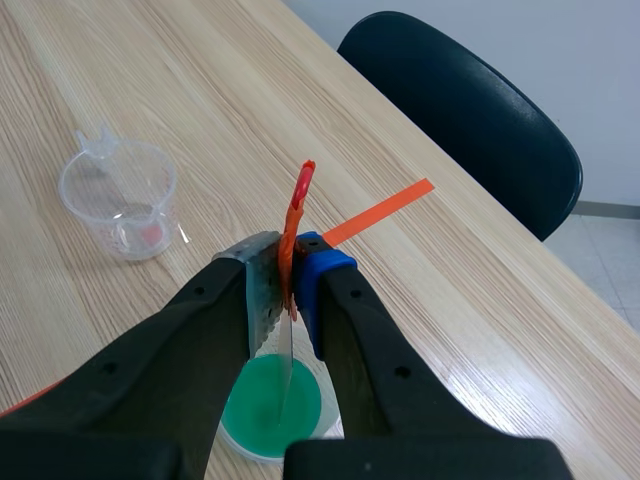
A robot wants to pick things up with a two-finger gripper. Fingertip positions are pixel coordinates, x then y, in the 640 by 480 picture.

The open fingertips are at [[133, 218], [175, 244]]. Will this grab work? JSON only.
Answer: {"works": true}

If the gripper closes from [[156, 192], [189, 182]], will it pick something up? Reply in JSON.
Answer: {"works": true}

